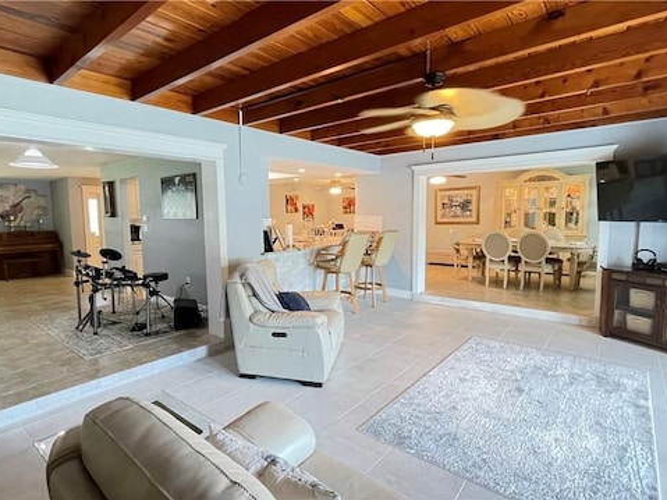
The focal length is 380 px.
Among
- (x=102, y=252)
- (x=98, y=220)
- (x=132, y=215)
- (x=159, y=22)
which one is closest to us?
(x=159, y=22)

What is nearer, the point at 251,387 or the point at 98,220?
the point at 251,387

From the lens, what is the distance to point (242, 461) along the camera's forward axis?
3.29 feet

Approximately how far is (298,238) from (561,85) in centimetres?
454

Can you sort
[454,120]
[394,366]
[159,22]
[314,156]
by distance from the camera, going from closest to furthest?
[159,22]
[454,120]
[394,366]
[314,156]

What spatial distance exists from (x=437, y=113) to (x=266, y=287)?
6.32 ft

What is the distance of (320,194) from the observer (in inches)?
453

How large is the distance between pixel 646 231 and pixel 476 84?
291 cm

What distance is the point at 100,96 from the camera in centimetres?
278

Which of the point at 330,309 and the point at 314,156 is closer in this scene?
the point at 330,309

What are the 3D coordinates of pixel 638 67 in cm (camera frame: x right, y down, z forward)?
(219, -132, 296)

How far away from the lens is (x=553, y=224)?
329 inches

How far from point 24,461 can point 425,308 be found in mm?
4651

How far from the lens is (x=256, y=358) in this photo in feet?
10.2

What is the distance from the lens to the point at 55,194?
8.42 m

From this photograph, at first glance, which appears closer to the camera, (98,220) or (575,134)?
(575,134)

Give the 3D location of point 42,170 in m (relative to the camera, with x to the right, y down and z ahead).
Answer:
(-5.37, -1.46, 6.68)

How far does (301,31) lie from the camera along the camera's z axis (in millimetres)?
2291

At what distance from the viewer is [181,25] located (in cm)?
210

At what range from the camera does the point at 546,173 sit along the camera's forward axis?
8255 mm

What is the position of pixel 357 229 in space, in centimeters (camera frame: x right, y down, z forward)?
(39, -37, 676)

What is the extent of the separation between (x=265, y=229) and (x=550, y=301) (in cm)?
421

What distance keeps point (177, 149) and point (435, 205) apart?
7.69 metres
